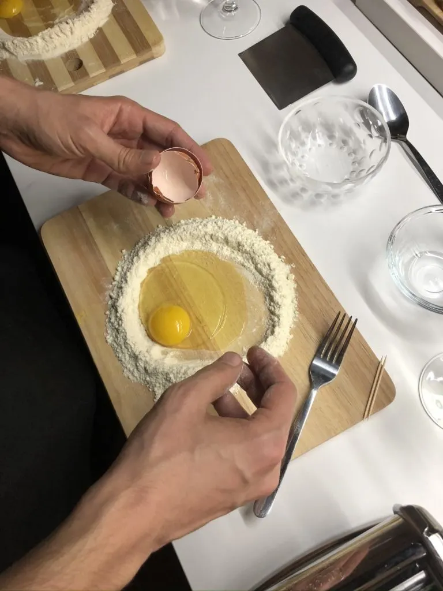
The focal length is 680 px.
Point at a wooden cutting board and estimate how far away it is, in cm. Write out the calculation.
Location: (230, 198)
Opposite edges: (60, 215), (393, 388)
Size in pixels = √((393 - 60)² + (388 - 215)²) = 375 px
Actual size ≈ 32.2 cm
Distance = focal length · actual size / size in pixels = 680 · 32.2 / 375 = 58.4 cm
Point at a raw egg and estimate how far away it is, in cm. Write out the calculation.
Location: (202, 303)
Opposite edges: (141, 287), (266, 321)
Size in pixels = √((266 - 141)² + (321 - 287)²) = 130 px
Actual size ≈ 11.0 cm
Distance = focal length · actual size / size in pixels = 680 · 11.0 / 130 = 57.5 cm
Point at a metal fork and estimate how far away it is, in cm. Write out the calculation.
Location: (319, 379)
Opposite edges: (259, 516), (345, 315)
Size in pixels = √((345 - 259)² + (516 - 315)²) = 219 px
Actual size ≈ 17.4 cm
Distance = focal length · actual size / size in pixels = 680 · 17.4 / 219 = 54.0 cm
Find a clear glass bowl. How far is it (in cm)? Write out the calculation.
Location: (334, 145)
Opposite edges: (279, 149), (389, 139)
Size in pixels = √((389 - 279)² + (149 - 139)²) = 110 px
Actual size ≈ 10.3 cm
Distance = focal length · actual size / size in pixels = 680 · 10.3 / 110 = 63.7 cm
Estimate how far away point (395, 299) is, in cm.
57.8
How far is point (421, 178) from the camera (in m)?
0.61
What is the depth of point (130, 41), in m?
0.67
